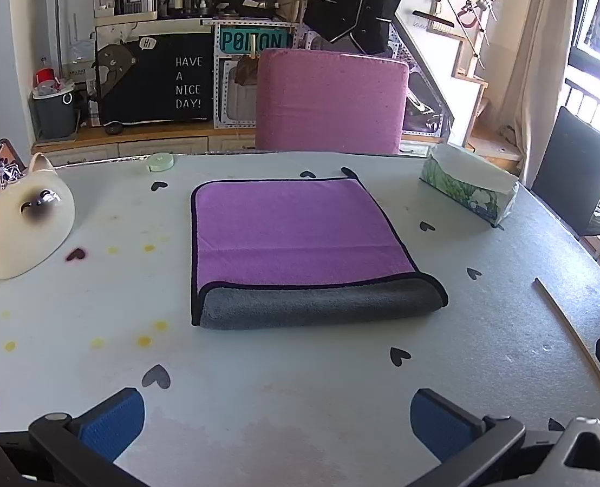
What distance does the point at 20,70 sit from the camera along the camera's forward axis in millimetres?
1548

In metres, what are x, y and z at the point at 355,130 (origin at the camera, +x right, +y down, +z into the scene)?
(0.280, -0.570, 1.968)

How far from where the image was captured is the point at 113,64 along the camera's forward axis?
1762mm

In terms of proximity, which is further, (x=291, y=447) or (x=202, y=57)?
(x=202, y=57)

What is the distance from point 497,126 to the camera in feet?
9.449

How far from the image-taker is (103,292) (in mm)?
432

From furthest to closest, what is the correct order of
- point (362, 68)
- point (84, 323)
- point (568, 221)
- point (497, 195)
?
point (362, 68) > point (568, 221) > point (497, 195) > point (84, 323)

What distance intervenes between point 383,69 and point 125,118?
134.1 cm

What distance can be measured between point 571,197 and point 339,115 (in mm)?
1155

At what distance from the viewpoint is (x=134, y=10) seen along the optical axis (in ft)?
5.355

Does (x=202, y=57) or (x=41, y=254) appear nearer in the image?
(x=41, y=254)

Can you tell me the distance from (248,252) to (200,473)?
0.942 feet

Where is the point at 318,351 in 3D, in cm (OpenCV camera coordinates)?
(1.9, 11.1, 40.6)

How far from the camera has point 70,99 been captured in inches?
71.00

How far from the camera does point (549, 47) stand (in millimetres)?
2239

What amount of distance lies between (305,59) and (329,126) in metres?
0.356

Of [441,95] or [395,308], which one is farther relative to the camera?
[441,95]

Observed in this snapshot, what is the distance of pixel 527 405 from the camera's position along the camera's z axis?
37.5 cm

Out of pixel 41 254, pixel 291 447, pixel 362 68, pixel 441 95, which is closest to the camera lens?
pixel 291 447

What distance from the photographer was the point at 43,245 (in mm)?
449

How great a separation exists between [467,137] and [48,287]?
255.5 centimetres

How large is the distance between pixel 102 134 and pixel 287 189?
1.730 meters

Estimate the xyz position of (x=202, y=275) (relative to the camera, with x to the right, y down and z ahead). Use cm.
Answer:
(-11.6, 3.7, 47.0)
